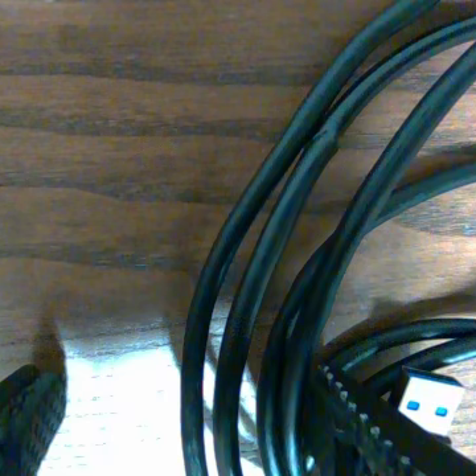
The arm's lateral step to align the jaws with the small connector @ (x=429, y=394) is 0.06 m right.
